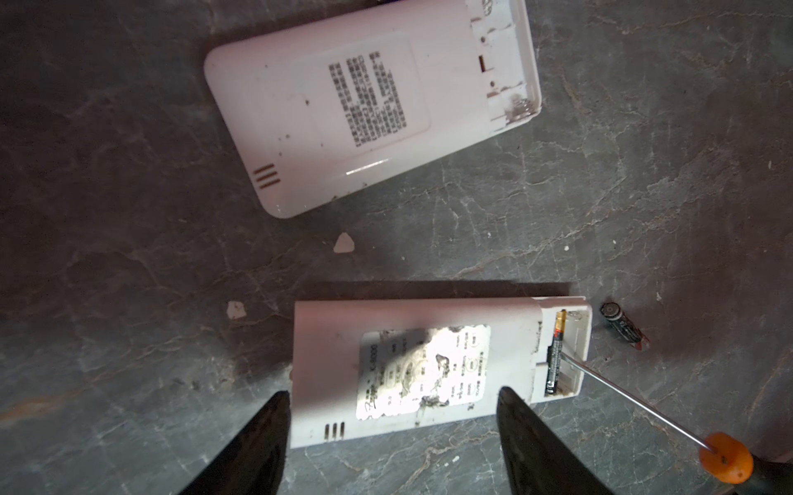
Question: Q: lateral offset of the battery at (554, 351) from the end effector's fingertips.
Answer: Something like 87mm to the right.

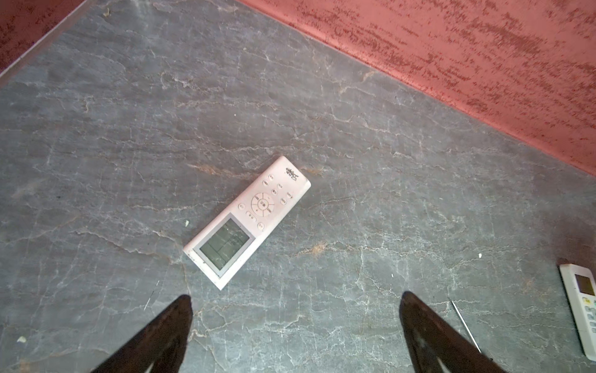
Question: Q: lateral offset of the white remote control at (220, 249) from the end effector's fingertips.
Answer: Something like 76mm to the left.

